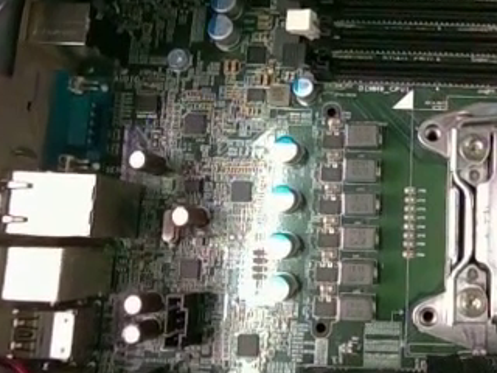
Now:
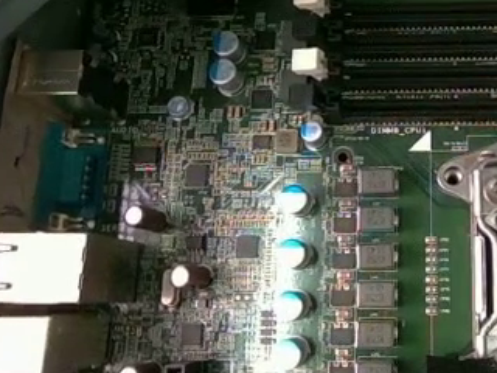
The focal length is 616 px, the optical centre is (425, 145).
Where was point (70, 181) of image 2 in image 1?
[77, 125]
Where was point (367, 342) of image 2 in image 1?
[349, 280]
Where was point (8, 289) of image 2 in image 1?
[24, 223]
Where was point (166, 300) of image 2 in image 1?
[167, 237]
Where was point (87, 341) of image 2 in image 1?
[95, 271]
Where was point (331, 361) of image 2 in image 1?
[316, 296]
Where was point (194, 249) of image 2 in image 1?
[193, 192]
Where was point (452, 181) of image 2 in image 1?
[432, 137]
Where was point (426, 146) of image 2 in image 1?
[408, 105]
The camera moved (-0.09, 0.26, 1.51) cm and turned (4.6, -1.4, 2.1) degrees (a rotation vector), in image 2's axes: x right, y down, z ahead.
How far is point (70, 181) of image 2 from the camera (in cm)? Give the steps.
Match in image 1: (77, 125)
Lens distortion: small
Corrected for the turn = (77, 125) rotated by (-4.6, 1.4, -2.1) degrees = (97, 187)
Disparity in x = 97 - 70 = 27 px
Pixels from centre = 97 - 425 = -328 px
Depth = (focal length · move right - pixels from centre · move ahead) / disparity = (616 · (-0.09) - (-328) · 1.51) / 27 = (-55.44 - (-495.28)) / 27 = 439.84 / 27 = 16.3 cm
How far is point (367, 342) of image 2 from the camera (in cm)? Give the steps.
Match in image 1: (349, 280)
Lens distortion: small
Corrected for the turn = (349, 280) rotated by (-4.6, 1.4, -2.1) degrees = (369, 335)
Disparity in y = 335 - 342 = -7 px, too small to triangulate
Depth by eye ≈ 16.2 cm
